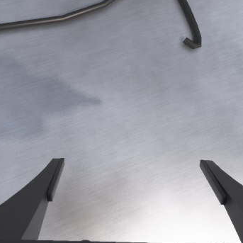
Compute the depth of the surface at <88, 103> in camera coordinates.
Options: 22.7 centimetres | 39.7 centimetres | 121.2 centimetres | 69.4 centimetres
22.7 centimetres

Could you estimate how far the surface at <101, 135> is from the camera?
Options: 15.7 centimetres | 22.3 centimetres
22.3 centimetres

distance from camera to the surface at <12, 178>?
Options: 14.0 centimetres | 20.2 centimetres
20.2 centimetres

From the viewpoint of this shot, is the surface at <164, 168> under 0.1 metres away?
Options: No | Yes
No

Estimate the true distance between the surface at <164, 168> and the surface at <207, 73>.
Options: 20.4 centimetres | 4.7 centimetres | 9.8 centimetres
9.8 centimetres

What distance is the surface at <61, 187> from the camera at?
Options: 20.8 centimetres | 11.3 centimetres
20.8 centimetres

